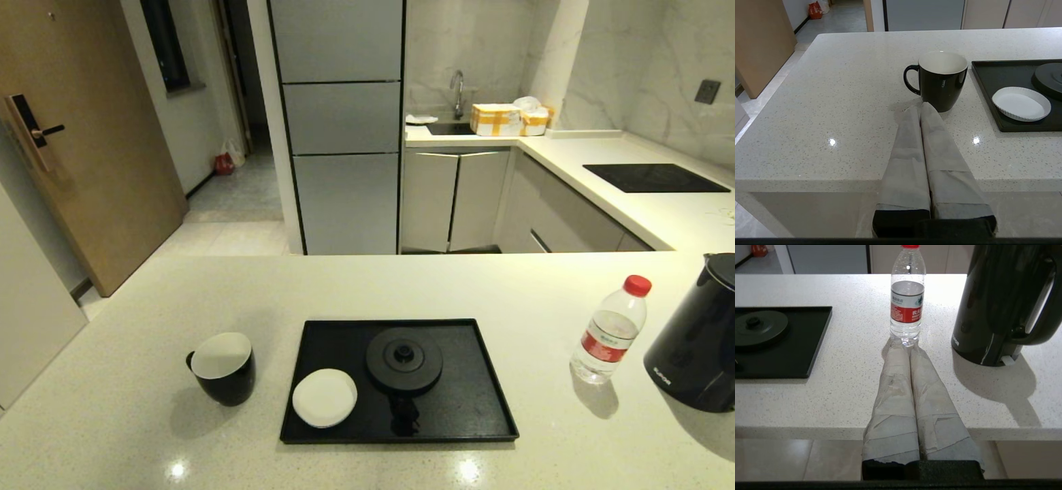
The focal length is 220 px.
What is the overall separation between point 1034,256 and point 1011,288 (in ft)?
0.147

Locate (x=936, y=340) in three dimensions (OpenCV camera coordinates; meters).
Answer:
(0.081, -0.058, 0.474)

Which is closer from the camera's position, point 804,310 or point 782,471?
point 804,310

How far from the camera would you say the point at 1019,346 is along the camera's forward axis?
392mm

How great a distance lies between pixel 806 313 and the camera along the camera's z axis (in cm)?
53.0

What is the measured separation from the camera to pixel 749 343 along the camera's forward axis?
0.419 m

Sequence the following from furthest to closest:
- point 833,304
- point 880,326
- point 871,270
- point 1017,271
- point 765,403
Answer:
point 871,270 > point 833,304 > point 880,326 > point 765,403 > point 1017,271

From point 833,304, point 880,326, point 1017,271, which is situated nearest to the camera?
point 1017,271

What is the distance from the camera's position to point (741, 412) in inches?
13.18

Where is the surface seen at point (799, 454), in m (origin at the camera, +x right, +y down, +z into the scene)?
(-0.541, 0.475, 1.155)

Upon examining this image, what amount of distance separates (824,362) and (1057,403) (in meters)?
0.419

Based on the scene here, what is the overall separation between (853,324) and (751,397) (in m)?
0.260

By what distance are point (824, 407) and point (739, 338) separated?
25.3cm

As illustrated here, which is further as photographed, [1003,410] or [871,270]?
[871,270]

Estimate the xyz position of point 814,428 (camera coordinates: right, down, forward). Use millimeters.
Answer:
(-128, 93, 325)

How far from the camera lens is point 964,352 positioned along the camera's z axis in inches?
16.78

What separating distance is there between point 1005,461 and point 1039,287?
37.15 inches

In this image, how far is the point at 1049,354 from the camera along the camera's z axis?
455 millimetres

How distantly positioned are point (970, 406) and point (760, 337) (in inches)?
16.78

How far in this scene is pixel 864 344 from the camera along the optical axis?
0.459m

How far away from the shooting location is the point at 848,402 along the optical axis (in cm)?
35.5

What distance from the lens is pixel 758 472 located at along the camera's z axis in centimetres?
108.8

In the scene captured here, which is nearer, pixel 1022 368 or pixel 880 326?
pixel 1022 368
